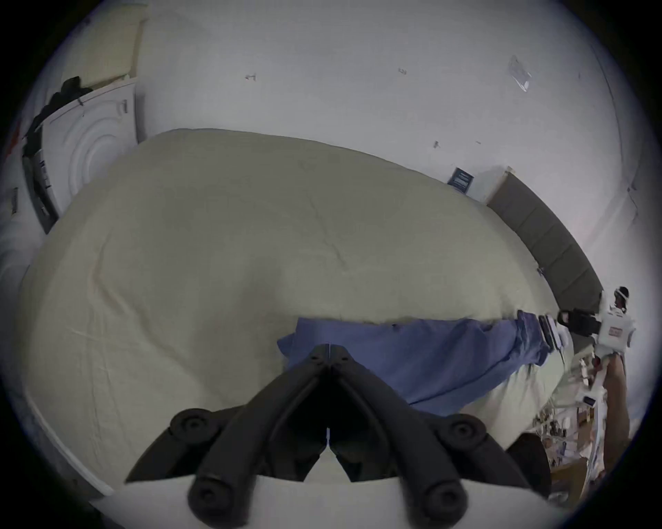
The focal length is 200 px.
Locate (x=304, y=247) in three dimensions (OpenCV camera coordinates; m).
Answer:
(-0.044, -0.029, 0.316)

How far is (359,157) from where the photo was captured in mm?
766

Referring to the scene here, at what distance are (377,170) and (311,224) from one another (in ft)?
1.62

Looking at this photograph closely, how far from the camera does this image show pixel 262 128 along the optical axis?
733 mm

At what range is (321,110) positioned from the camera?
70.1cm

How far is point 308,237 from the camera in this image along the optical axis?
33.4 cm

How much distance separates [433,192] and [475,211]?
0.31 metres

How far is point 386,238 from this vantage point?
1.294 feet

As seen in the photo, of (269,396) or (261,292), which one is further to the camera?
(261,292)

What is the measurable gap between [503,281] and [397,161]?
789mm

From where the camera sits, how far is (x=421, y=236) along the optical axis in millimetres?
448

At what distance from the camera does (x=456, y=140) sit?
0.80 metres

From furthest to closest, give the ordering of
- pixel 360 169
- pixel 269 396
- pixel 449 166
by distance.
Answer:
pixel 449 166 > pixel 360 169 > pixel 269 396

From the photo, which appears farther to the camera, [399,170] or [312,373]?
[399,170]

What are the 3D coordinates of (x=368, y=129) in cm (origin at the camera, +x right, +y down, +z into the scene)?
(17.9, -65.3, 78.4)

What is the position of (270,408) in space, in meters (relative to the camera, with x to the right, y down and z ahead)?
(-0.022, 0.051, 0.055)

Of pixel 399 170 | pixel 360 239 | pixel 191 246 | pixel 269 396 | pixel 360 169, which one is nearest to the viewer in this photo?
pixel 269 396

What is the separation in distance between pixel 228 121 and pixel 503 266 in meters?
1.30

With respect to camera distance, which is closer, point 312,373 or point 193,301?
point 312,373

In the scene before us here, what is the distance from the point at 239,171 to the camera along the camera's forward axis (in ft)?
1.40

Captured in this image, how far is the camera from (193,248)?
0.830 ft

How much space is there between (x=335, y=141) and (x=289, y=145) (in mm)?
267

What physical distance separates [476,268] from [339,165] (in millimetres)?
542
